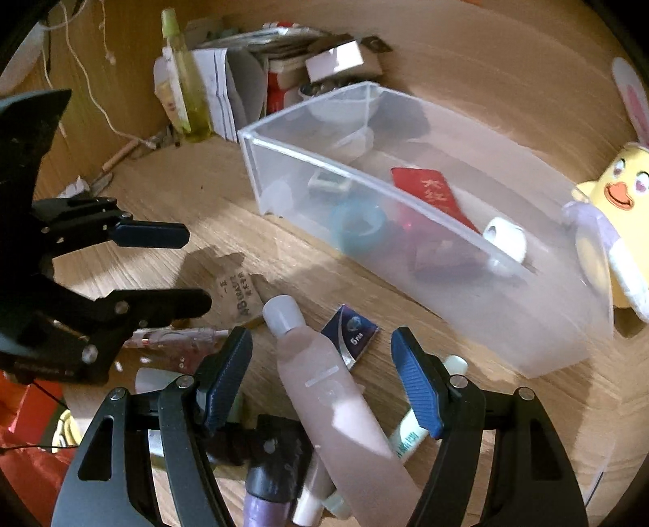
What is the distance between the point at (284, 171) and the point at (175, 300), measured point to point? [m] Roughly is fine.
The distance from the point at (284, 171) to the point at (175, 300) is 0.10 m.

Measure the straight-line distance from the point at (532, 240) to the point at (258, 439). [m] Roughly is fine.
Taking depth into account, the point at (532, 240) and the point at (258, 439) are 0.28 m apart.

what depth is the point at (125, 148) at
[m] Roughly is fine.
The estimated depth of the point at (125, 148) from the camera is 0.30 m.

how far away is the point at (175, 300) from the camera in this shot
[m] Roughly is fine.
Measured from the camera, the point at (175, 300) is 0.11 m away.

